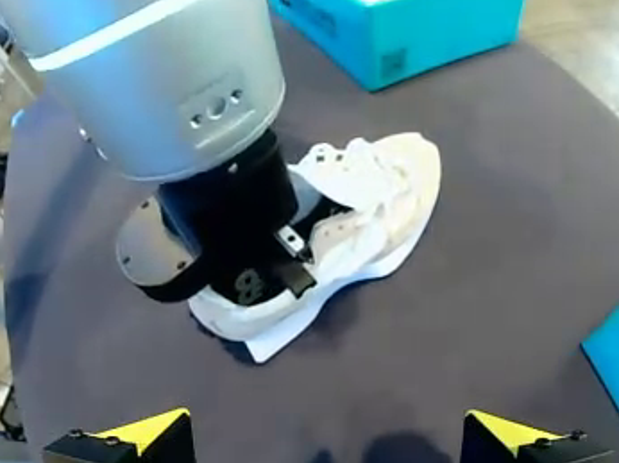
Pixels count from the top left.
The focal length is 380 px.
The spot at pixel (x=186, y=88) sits 0.121 meters from the camera.
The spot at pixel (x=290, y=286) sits 0.231 meters from the camera.
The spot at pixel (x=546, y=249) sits 0.351 meters from the camera.
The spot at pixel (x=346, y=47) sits 0.480 meters from the camera.
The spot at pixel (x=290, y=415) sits 0.319 meters from the camera.
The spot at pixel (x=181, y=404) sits 0.340 meters from the camera.
